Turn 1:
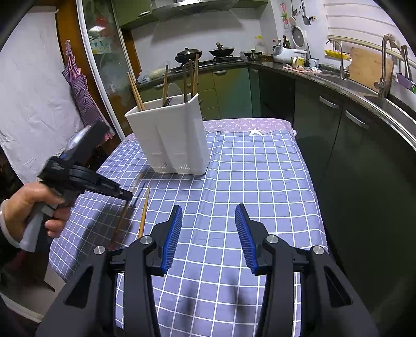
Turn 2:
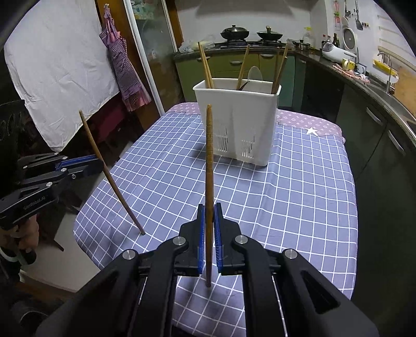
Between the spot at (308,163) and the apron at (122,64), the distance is 1.31 meters.
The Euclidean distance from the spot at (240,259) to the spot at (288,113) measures 0.49 meters.
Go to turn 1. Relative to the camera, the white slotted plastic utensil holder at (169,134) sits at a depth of 0.28 meters.
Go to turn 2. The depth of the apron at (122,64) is 0.89 meters.
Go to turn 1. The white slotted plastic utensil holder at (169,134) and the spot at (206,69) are 1.52 meters apart.
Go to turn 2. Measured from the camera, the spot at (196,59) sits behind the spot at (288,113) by 0.93 meters.
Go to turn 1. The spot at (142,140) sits 0.31 meters from the camera.
